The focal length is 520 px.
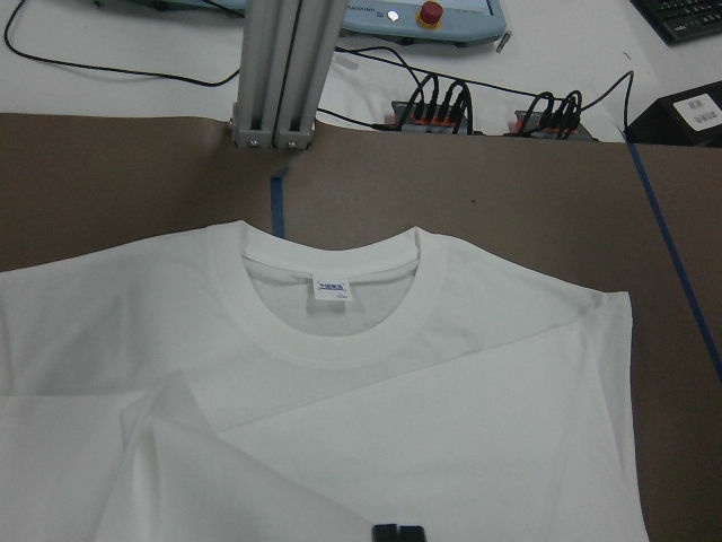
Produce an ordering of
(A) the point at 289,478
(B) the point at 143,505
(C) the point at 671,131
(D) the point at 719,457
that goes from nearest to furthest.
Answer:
(B) the point at 143,505, (A) the point at 289,478, (D) the point at 719,457, (C) the point at 671,131

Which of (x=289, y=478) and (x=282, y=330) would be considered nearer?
(x=289, y=478)

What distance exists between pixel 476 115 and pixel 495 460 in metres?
0.466

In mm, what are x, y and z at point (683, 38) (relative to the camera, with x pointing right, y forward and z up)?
(545, 884, 399)

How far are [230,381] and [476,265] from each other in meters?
0.230

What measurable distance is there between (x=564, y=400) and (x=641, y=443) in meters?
0.075

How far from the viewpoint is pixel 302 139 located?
1.485 ft

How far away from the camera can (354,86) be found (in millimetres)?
661

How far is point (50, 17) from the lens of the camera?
1.926ft

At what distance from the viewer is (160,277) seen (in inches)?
15.26

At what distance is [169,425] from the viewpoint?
340 mm

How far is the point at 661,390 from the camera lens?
45.9 cm

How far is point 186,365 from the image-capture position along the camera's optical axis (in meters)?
0.366

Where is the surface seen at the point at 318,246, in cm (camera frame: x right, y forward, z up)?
(-3.5, 43.3, 2.3)

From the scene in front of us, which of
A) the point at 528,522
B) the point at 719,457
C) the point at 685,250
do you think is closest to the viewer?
the point at 528,522

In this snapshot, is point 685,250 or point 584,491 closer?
point 584,491

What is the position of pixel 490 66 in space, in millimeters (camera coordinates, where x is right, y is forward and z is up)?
(183, 748, 296)

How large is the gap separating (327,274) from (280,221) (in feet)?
0.199

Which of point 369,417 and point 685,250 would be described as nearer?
point 369,417

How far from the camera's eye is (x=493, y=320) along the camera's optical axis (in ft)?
1.459

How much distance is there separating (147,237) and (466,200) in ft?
0.922

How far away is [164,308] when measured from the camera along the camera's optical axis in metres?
0.379

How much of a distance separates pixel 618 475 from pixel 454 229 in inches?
9.40
